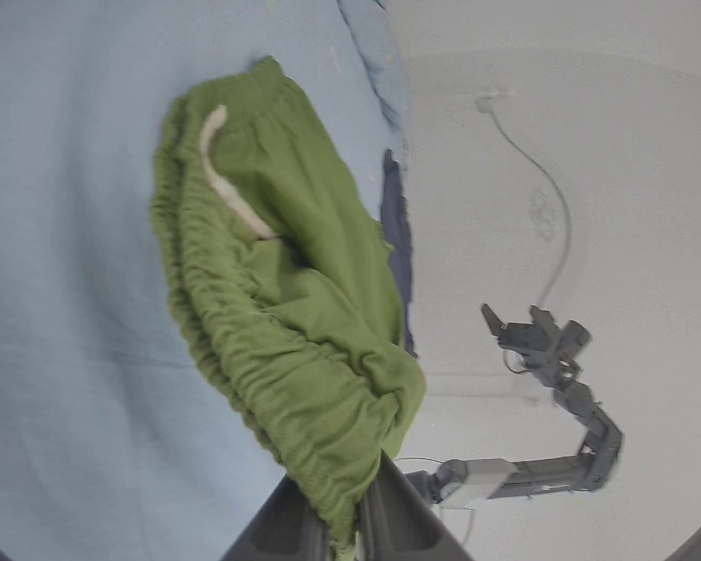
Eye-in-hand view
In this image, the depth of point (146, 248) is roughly 11.8 centimeters.
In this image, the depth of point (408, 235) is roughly 100.9 centimeters.
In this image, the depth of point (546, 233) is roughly 92.4 centimeters.
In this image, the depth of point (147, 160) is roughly 11.7 centimeters.
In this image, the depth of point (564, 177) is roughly 94.6 centimeters.
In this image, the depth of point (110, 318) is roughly 9.7 centimeters.
